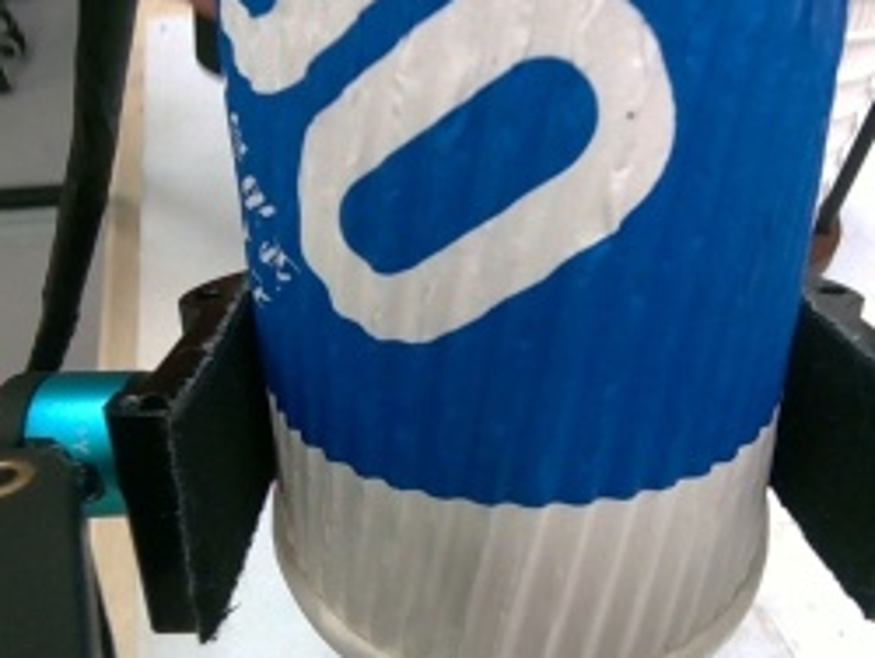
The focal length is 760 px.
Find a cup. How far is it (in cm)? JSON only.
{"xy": [530, 110], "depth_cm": 6.3}
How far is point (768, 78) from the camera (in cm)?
6.5
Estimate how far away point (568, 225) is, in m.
0.067
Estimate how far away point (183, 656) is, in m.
0.194
